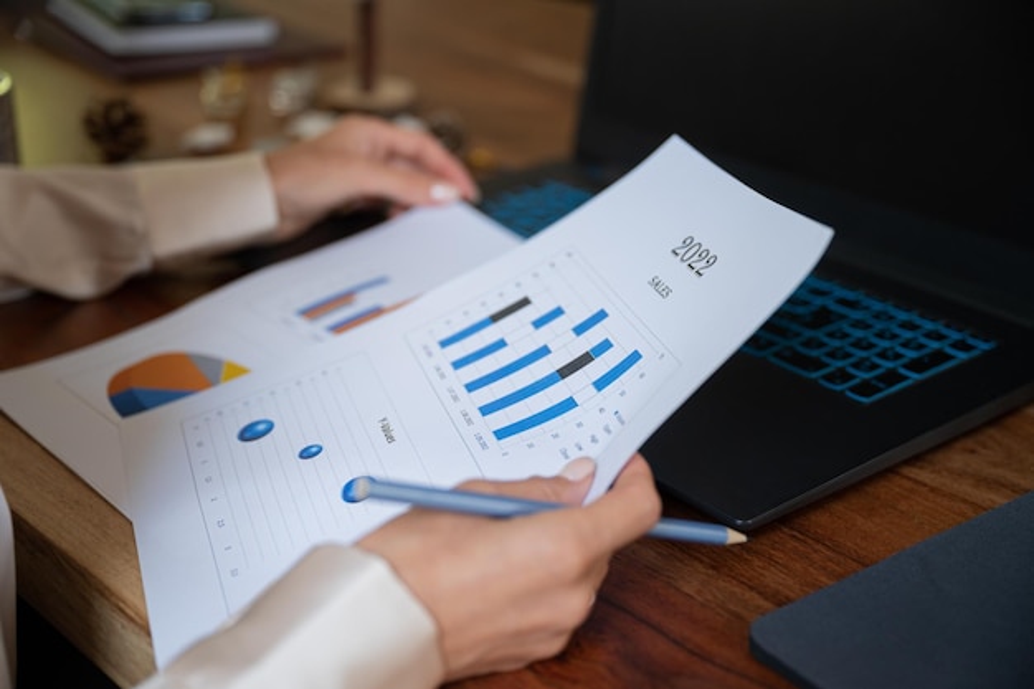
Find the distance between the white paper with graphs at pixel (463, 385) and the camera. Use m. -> 0.70 meters.
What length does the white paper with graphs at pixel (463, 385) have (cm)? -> 30 centimeters.
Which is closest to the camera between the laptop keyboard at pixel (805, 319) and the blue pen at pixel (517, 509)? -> The blue pen.
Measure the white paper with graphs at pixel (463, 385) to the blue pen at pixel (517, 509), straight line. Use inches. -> 4 inches.
